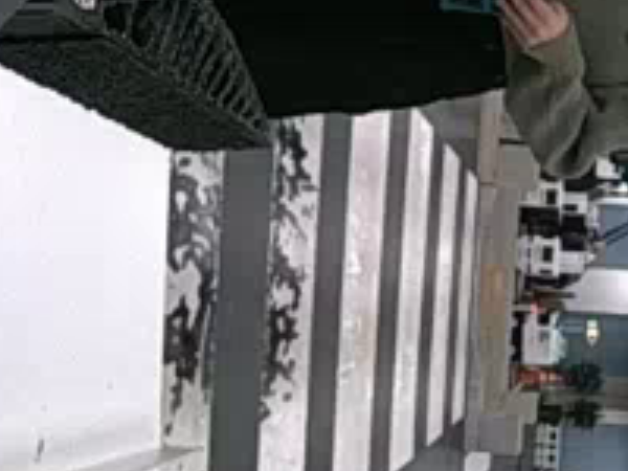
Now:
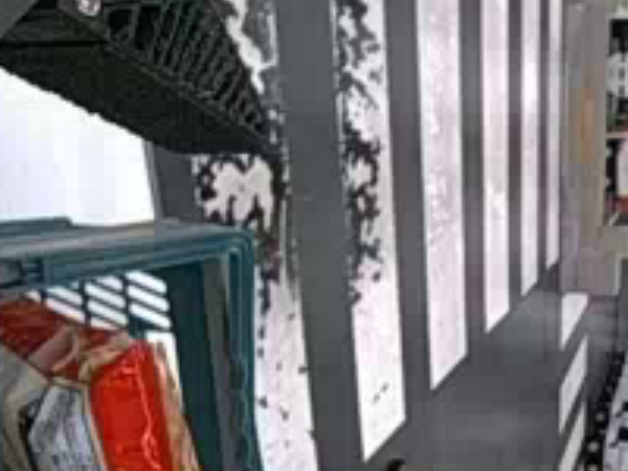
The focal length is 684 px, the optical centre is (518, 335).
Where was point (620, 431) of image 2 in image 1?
out of view
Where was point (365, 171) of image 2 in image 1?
[288, 294]
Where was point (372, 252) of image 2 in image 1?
[285, 372]
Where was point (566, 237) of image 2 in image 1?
[472, 397]
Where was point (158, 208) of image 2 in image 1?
hidden
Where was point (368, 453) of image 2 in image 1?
out of view
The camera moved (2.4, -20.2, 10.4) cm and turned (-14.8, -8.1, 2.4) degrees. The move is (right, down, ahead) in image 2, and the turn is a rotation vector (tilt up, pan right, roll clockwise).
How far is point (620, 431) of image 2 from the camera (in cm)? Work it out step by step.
Match in image 1: out of view, so can't triangulate
Depth: about 982.6 cm
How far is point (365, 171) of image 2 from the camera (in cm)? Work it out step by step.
Match in image 1: (288, 294)
Lens distortion: small
With the camera's turn undone = (288, 294) rotated by (14.8, 8.1, -2.4) degrees = (378, 123)
Disparity in y = 123 - 171 = -48 px
Pixels from centre = 123 - 335 = -212 px
Depth = (focal length * move down - pixels from centre * move ahead) / disparity = (684 * (-20.2) - (-212) * 10.4) / (-48) = (-13816.8 - (-2204.8)) / (-48) = -11612 / (-48) = 241.9 cm
